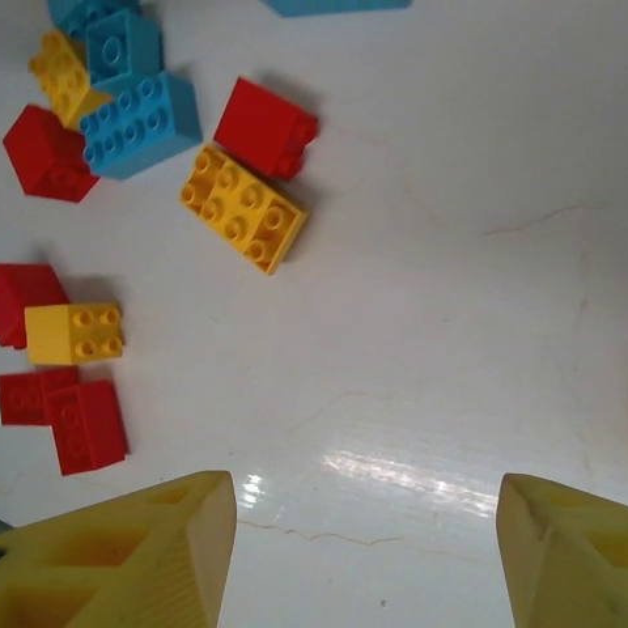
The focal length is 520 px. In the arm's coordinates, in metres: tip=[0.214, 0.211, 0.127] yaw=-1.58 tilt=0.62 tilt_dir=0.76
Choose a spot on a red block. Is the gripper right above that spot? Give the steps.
Red block: at (264, 131)
Where the gripper would land: (501, 392)
Offset right in the image ~ -0.099 m
Offset up in the image ~ 0.108 m
Image right, in the arm's axes = (cos(yaw), sin(yaw)) = (cos(-1.58), sin(-1.58)) = (-0.009, -1.000)
Image up, in the arm's axes = (-sin(yaw), cos(yaw)) = (1.000, -0.009)
Move = offset right * image right + offset up * image up = -0.099 * (-0.009, -1.000) + 0.108 * (1.000, -0.009) = (0.109, 0.098) m
New position = tip + move = (0.214, 0.211) + (0.109, 0.098) = (0.323, 0.309) m
Length of the move = sqrt(0.109**2 + 0.098**2) = 0.147 m
Lined up (within 0.02 m)? 0.147 >= 0.02, so no
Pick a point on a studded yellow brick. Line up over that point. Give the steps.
Studded yellow brick: at (58, 66)
Where the gripper would land: (501, 392)
Offset right in the image ~ -0.231 m
Offset up in the image ~ 0.160 m
Image right, in the arm's axes = (cos(yaw), sin(yaw)) = (cos(-1.58), sin(-1.58)) = (-0.009, -1.000)
Image up, in the arm's axes = (-sin(yaw), cos(yaw)) = (1.000, -0.009)
Move = offset right * image right + offset up * image up = -0.231 * (-0.009, -1.000) + 0.160 * (1.000, -0.009) = (0.162, 0.230) m
New position = tip + move = (0.214, 0.211) + (0.162, 0.230) = (0.376, 0.441) m
Length of the move = sqrt(0.162**2 + 0.230**2) = 0.281 m
Lined up already (within 0.02 m)? 0.281 >= 0.02, so no
